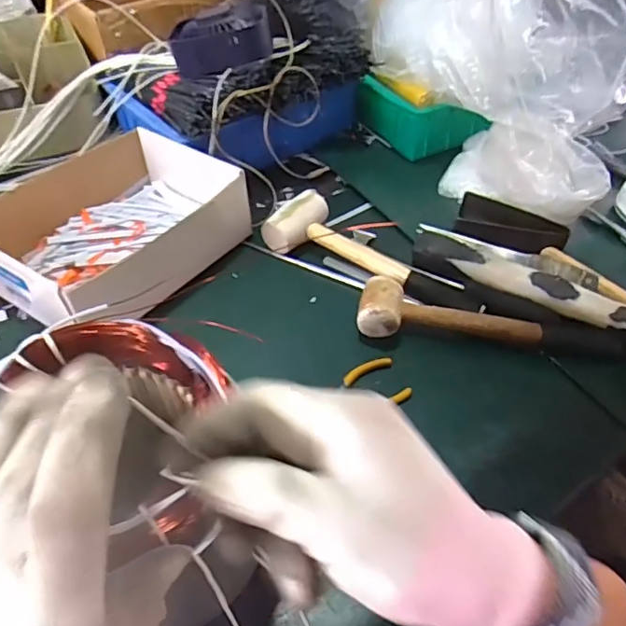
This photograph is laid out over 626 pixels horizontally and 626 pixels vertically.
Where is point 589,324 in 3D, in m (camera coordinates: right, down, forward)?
(0.279, 0.012, 0.509)

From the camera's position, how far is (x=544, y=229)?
61.5cm

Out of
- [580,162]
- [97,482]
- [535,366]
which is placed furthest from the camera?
[580,162]

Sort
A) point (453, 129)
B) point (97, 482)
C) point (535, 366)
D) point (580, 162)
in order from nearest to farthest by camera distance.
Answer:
point (97, 482), point (535, 366), point (580, 162), point (453, 129)

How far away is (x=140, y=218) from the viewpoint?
2.045 feet

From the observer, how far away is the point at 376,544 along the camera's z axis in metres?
0.174

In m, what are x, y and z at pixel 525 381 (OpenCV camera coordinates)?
(0.211, 0.068, 0.496)

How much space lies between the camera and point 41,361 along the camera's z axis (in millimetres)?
294

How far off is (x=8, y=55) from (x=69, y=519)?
0.780 metres

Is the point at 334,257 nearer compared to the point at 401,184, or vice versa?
the point at 334,257

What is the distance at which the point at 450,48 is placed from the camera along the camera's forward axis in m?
0.664

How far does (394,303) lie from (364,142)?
39.3 centimetres

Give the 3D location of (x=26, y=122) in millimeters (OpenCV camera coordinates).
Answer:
(-357, -235, 715)

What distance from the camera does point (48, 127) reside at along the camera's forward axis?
0.730m

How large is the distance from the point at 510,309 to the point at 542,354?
5.7 cm

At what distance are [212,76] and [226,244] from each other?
0.210 meters

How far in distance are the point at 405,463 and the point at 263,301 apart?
410 millimetres

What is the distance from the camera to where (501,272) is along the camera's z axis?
55.4 cm

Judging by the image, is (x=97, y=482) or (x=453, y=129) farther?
(x=453, y=129)

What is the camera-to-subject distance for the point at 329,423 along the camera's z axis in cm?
19.1

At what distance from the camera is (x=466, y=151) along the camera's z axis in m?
0.749

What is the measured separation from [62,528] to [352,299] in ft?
1.438

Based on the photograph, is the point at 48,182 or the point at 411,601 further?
the point at 48,182
